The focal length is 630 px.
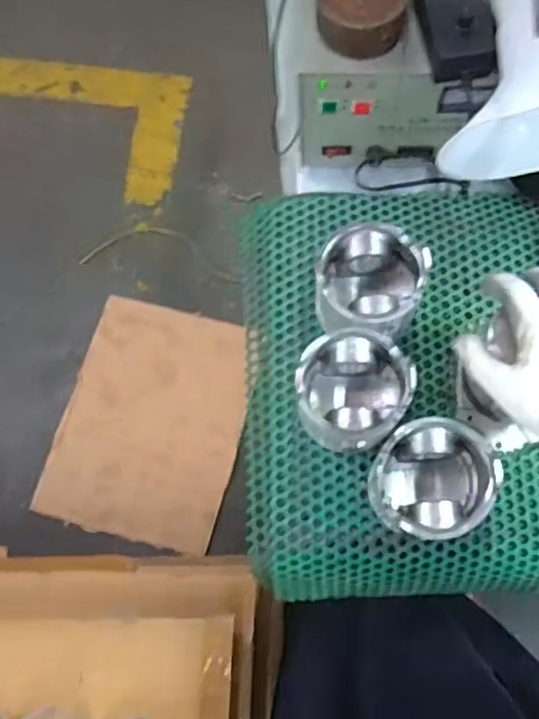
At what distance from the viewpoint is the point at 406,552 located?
53.7cm

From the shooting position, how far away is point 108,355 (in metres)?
1.420

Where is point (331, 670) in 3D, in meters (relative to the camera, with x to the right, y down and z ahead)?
(0.070, 0.349, 0.694)

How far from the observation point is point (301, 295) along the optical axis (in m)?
0.607

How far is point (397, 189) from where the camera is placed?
2.148 feet

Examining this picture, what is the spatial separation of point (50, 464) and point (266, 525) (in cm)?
93.0

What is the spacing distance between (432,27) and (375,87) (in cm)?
6.5

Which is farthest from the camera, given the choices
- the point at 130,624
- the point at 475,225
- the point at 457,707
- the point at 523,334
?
the point at 130,624

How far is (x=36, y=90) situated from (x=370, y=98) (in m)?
1.348

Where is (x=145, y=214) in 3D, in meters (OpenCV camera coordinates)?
(-0.282, -0.333, 1.495)

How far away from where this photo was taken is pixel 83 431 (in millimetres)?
1374

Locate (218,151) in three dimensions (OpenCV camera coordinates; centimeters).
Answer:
(-13.2, -55.6, 171.8)

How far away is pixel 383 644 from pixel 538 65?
0.570 meters

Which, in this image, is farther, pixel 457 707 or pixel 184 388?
pixel 184 388

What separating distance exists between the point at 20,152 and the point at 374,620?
4.973 feet

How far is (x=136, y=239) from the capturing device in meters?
1.465

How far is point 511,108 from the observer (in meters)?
0.459

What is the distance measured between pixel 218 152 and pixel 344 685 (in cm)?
141.1

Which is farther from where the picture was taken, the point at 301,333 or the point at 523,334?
the point at 301,333

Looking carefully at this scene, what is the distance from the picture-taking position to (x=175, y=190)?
1545mm

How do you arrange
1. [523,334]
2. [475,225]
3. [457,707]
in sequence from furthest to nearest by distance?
[475,225] → [457,707] → [523,334]

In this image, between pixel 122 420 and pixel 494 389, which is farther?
pixel 122 420

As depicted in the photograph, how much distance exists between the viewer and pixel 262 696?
33.24 inches
